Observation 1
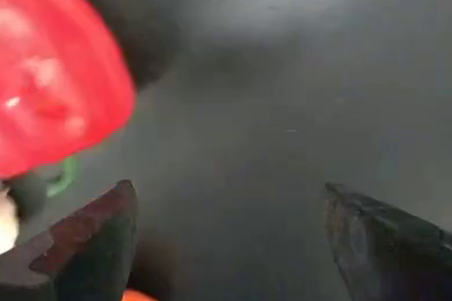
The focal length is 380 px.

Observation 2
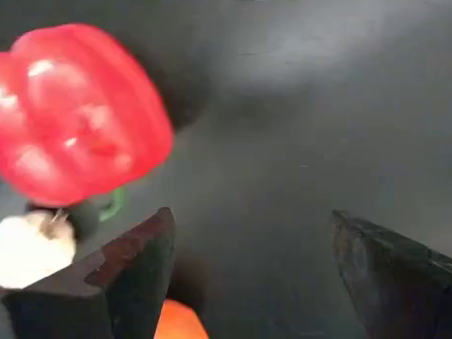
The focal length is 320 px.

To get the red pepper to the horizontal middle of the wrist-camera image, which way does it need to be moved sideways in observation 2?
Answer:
right
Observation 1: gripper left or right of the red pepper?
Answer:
right
